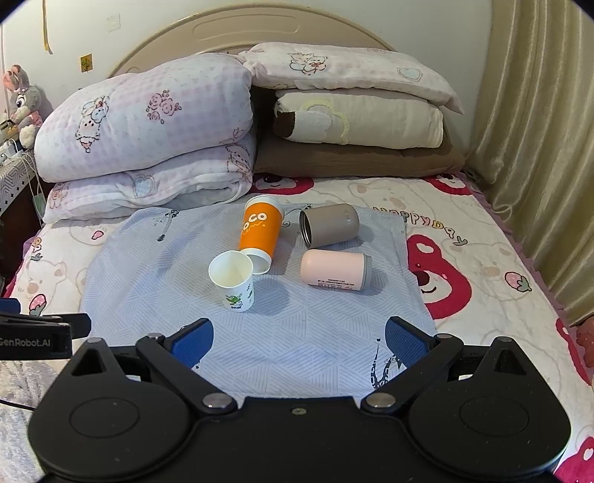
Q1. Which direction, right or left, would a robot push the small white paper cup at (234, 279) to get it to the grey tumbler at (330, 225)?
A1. right

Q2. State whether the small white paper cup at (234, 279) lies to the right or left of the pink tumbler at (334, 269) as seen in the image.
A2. left

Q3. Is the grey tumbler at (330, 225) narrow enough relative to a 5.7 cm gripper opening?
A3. no

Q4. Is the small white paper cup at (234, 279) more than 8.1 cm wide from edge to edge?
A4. no

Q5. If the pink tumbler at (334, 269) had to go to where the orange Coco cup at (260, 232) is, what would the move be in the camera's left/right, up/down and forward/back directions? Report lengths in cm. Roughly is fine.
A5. left: 12 cm, up: 6 cm and forward: 4 cm

